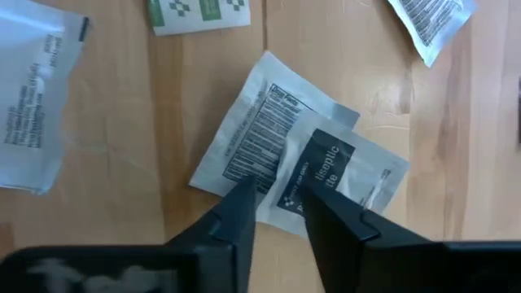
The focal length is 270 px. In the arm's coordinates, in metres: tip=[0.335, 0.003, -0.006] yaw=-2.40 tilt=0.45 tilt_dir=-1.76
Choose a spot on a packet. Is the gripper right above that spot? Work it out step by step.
Packet: at (330, 157)
Going straight down, the gripper lands at: (284, 189)
Gap right in the picture ≈ 0.016 m
Gap up in the picture ≈ 0.013 m
Picture right, in the arm's axes = (cos(yaw), sin(yaw)) = (cos(-2.40), sin(-2.40)) = (-0.737, -0.675)
Picture up, in the arm's axes = (-sin(yaw), cos(yaw)) = (0.675, -0.737)
Move = gap right × picture right + gap up × picture up = 0.016 × (-0.737, -0.675) + 0.013 × (0.675, -0.737) = (-0.003, -0.020) m
Target = tip + move = (0.335, 0.003) + (-0.003, -0.020) = (0.332, -0.017) m
Distance to move = √((-0.003)² + (-0.020)²) = 0.02022 m
Lined up (within 0.02 m)? 0.02022 ≥ 0.02, so no
